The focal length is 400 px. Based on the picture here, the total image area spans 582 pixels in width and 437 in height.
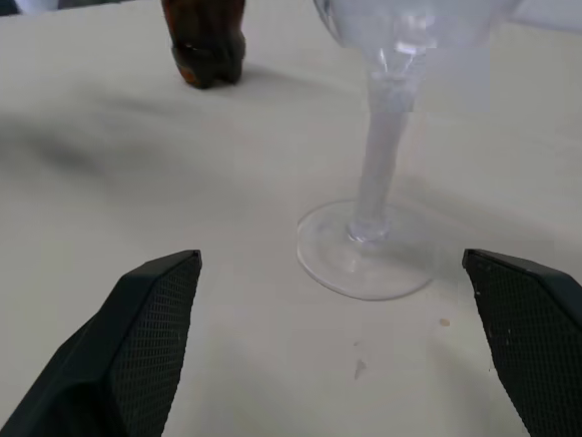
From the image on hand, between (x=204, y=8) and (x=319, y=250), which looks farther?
(x=204, y=8)

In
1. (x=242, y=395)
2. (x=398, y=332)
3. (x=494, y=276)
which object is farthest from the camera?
(x=398, y=332)

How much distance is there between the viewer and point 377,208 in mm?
187

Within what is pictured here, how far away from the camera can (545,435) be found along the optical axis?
6.8 cm

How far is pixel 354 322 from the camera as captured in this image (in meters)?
0.164

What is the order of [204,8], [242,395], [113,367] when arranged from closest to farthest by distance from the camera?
1. [113,367]
2. [242,395]
3. [204,8]

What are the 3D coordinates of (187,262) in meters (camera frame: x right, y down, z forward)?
(-0.024, 0.010, 0.093)

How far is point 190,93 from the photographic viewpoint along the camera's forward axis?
0.349 meters

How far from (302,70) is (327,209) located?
222mm

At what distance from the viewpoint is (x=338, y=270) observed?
0.613ft

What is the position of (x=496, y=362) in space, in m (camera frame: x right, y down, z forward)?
(0.046, 0.032, 0.086)

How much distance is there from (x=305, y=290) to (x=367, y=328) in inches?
1.28

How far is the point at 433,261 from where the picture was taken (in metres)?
0.192

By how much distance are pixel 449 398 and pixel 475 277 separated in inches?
2.15

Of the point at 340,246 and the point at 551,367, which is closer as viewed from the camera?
the point at 551,367

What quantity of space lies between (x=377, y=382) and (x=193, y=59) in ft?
0.949

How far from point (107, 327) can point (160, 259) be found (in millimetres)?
30

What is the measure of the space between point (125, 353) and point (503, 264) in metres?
0.078

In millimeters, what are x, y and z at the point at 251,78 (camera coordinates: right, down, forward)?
(-37, -133, 377)

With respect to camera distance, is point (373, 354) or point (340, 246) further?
point (340, 246)

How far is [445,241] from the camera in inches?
7.97

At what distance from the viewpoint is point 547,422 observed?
2.67 inches

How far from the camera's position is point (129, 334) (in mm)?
62
